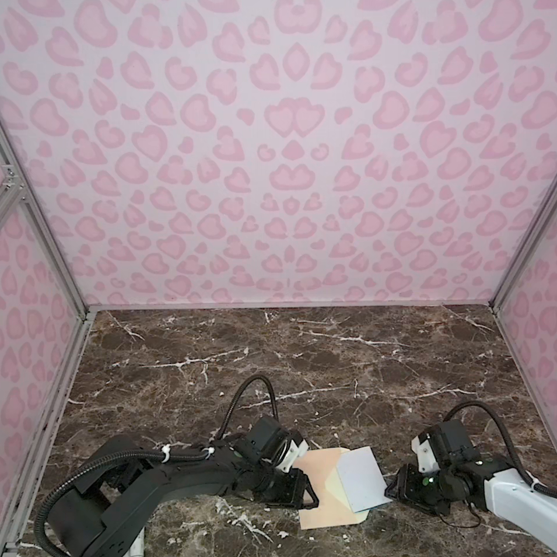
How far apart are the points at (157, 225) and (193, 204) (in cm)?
11.2
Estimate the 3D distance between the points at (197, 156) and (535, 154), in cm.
73.1
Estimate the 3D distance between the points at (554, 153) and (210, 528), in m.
1.065
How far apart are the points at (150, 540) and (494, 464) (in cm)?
62.5
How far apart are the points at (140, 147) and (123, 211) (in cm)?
16.8
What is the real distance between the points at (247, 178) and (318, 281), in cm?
35.6
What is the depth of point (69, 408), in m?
1.029
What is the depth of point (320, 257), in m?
1.149
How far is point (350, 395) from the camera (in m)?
1.046
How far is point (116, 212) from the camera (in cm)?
104.7
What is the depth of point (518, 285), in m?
1.186
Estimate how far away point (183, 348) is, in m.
1.144
